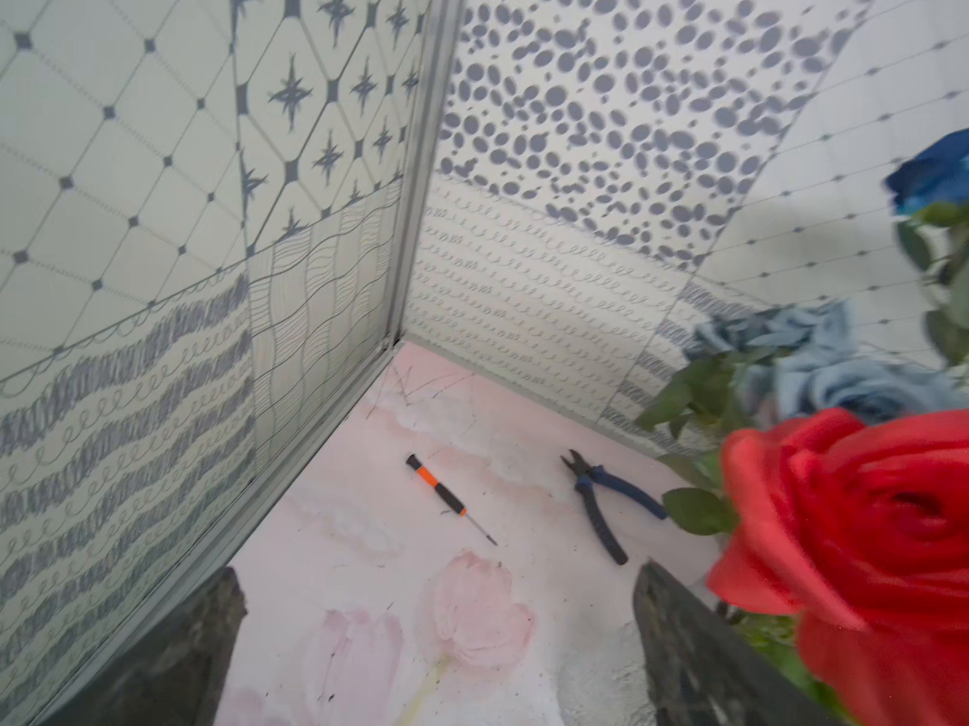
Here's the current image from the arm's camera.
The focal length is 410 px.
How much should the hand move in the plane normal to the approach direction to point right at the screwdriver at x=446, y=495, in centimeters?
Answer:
Move the gripper 1.1 centimeters right and 28.4 centimeters down.
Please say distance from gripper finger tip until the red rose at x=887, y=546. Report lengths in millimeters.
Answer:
My estimate: 115 millimeters.
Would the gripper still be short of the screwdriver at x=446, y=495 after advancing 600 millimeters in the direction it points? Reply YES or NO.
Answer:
NO
